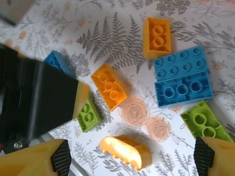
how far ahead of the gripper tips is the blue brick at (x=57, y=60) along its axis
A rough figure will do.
roughly 10 inches
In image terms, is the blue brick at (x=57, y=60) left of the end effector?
yes
